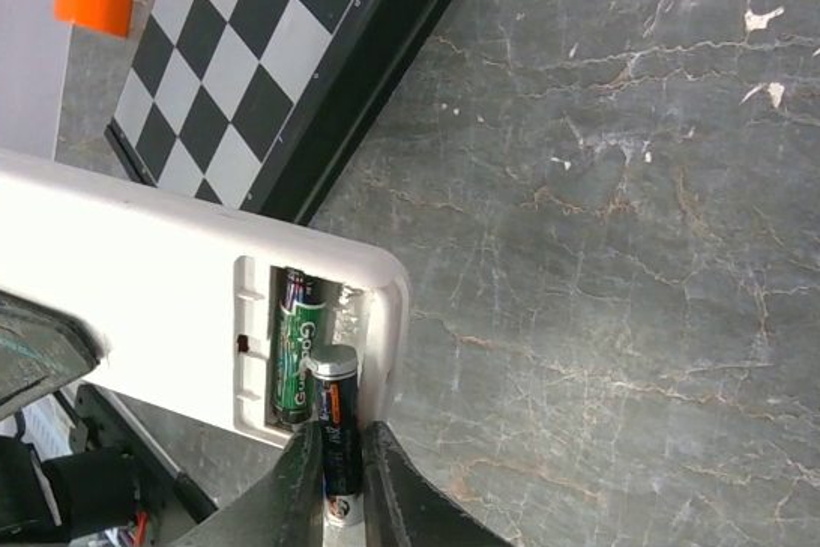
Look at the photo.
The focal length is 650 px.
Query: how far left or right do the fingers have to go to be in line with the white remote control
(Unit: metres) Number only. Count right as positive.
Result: -0.045
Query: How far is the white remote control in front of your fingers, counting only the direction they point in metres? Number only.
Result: 0.021
